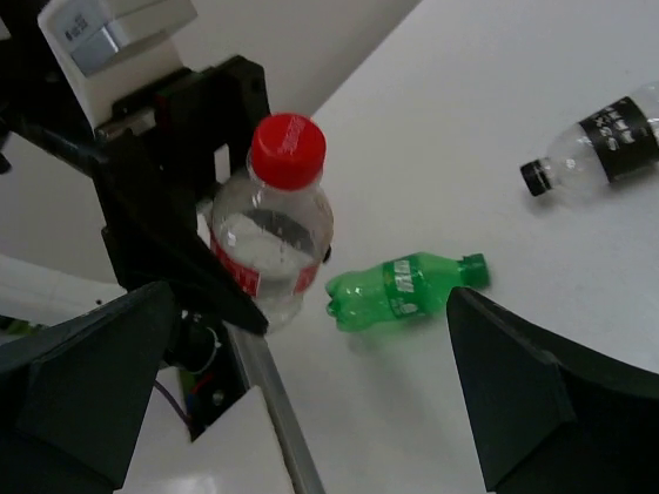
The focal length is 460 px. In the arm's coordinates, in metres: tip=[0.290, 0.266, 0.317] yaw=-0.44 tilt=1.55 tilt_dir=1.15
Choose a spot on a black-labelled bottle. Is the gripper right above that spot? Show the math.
Black-labelled bottle: pixel (613, 147)
Spot straight below the gripper: (563, 466)
Gap right in the picture ≈ 0.120 m
Gap up in the picture ≈ 0.218 m
Picture right, in the arm's axes = (cos(yaw), sin(yaw)) = (cos(-0.44), sin(-0.44)) = (0.905, -0.426)
Picture up, in the arm's axes = (-sin(yaw), cos(yaw)) = (0.426, 0.905)
Move = gap right × picture right + gap up × picture up = 0.120 × (0.905, -0.426) + 0.218 × (0.426, 0.905) = (0.201, 0.146) m
New position = tip + move = (0.290, 0.266) + (0.201, 0.146) = (0.491, 0.412) m
Length of the move = √(0.201² + 0.146²) = 0.248 m
Lined up (within 0.02 m)? 0.248 ≥ 0.02, so no
